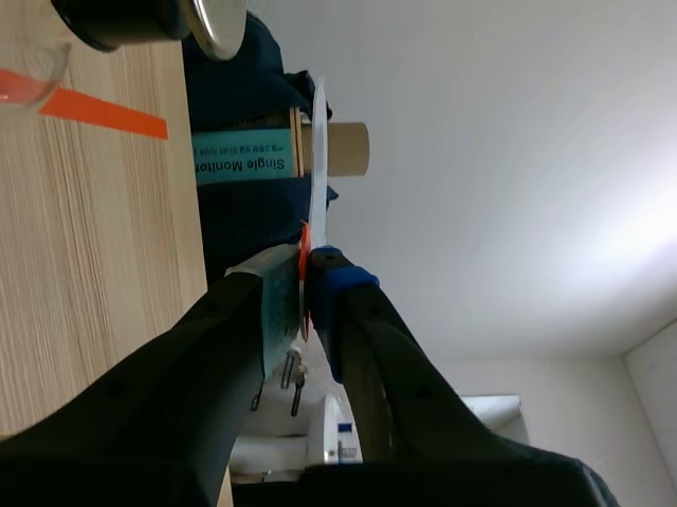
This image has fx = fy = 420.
In this image, the depth of the spot at 54,108 is roughly 0.25 m.
Looking at the spot at 516,205 and the spot at 532,274, the one further back is the spot at 532,274.
The distance separating the spot at 400,211 and the spot at 471,396 is roughly 1.51 m.
Between the spot at 523,105 and the spot at 400,211, the one closer to the camera is the spot at 523,105.
In camera coordinates, the spot at 87,334 has a depth of 0.28 m.
The z-distance from the camera to the spot at 471,396 is 2.38 m.
